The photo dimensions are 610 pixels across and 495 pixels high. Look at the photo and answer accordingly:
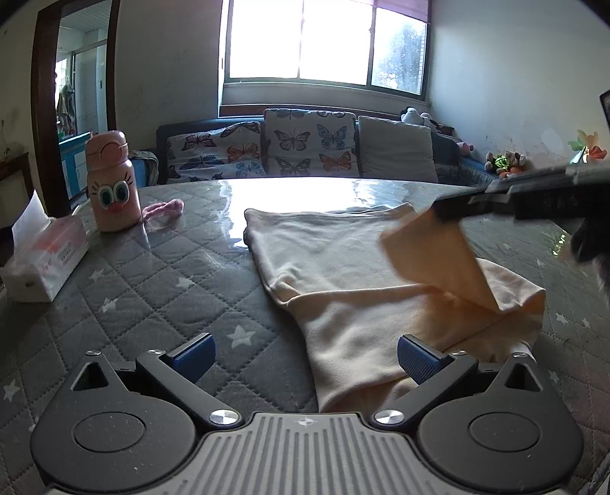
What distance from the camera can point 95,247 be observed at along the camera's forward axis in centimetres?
32.9

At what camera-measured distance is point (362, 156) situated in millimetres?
1849

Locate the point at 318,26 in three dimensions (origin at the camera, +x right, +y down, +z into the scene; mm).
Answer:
(107, -2344, 2001)

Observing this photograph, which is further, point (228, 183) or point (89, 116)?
point (89, 116)

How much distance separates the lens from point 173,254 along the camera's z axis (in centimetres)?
32.8

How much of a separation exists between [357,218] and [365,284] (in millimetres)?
174

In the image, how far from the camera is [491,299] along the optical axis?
0.695ft

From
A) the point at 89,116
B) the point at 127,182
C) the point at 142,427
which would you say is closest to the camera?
the point at 142,427

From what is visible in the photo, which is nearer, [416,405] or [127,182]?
[416,405]

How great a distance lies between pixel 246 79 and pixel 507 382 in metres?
2.83

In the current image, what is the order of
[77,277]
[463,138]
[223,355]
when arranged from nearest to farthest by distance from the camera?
[223,355] < [77,277] < [463,138]

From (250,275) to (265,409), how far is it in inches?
6.25

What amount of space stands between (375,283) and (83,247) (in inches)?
15.32

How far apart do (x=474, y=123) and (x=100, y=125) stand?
447.8 cm

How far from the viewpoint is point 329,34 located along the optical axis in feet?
6.78

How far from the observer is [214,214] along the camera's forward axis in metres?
0.43

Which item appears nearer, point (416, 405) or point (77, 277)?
point (416, 405)

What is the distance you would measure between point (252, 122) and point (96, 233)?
155.7 cm

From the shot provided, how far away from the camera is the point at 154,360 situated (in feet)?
0.27

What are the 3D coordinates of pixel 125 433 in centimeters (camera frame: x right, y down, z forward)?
(-4.2, 3.8, 4.7)

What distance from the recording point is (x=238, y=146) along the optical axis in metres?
1.62

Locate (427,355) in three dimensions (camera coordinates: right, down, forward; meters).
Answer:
(0.048, 0.035, 0.103)

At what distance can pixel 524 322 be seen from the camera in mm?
220
